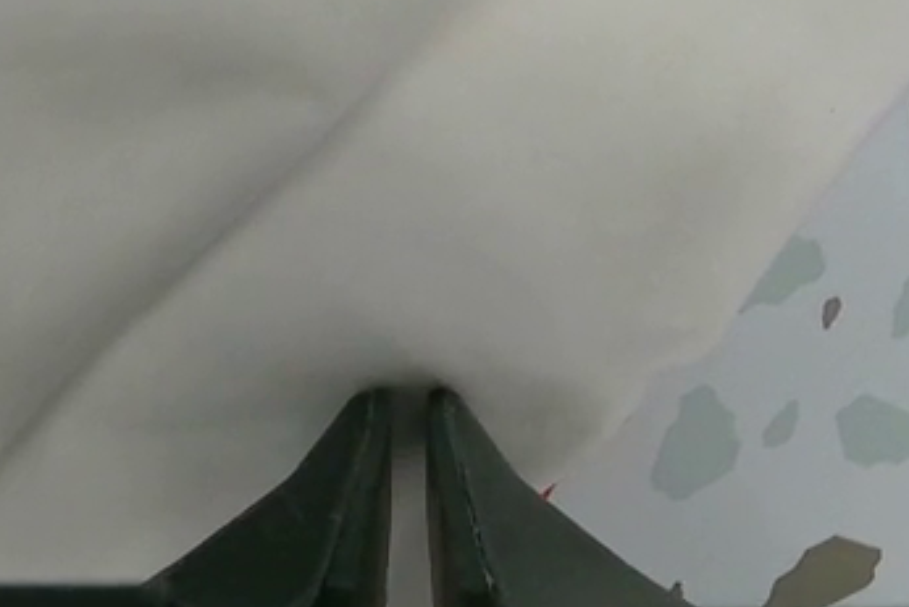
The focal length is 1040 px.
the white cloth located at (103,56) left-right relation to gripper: left
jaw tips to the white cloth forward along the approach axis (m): 0.027
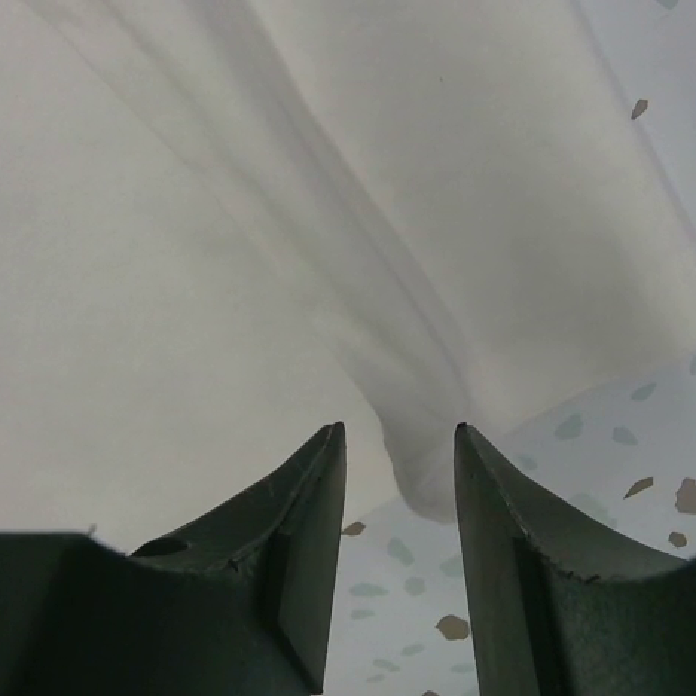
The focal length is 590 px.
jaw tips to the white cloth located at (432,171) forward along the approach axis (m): 0.053
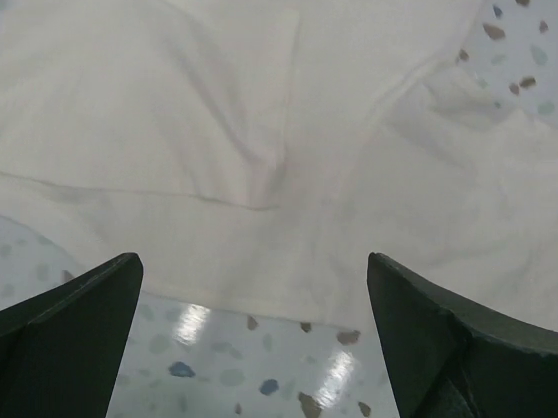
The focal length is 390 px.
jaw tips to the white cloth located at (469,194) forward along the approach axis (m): 0.134
